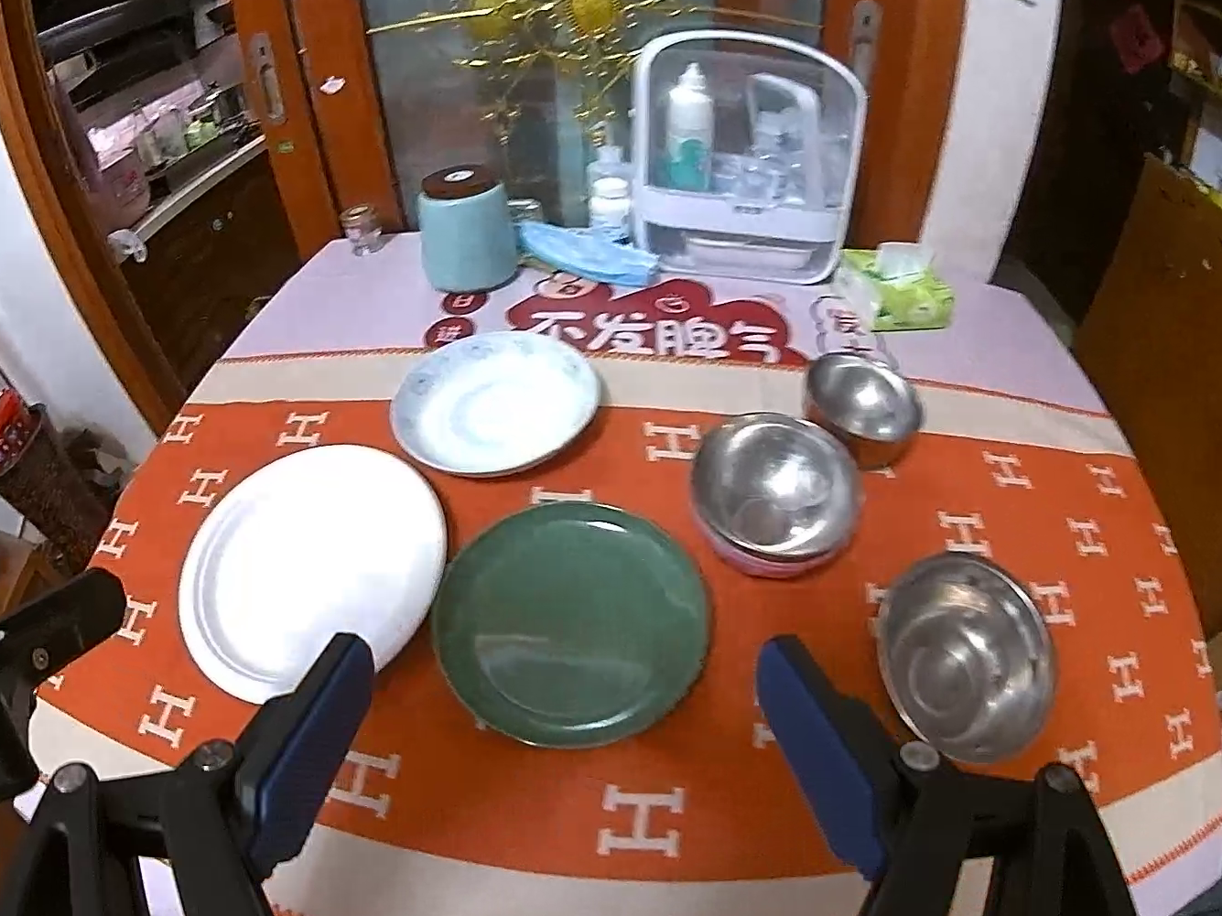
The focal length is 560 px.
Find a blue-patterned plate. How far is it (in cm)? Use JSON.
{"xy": [497, 403], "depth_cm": 49.5}
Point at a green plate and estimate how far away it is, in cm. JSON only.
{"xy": [572, 624], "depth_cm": 36.0}
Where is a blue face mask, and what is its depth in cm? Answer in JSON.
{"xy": [587, 249], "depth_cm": 61.3}
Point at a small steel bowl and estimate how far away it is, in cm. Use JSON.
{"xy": [864, 406], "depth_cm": 43.6}
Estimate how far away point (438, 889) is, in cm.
25.6
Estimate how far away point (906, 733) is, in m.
0.29
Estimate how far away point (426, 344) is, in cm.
57.1
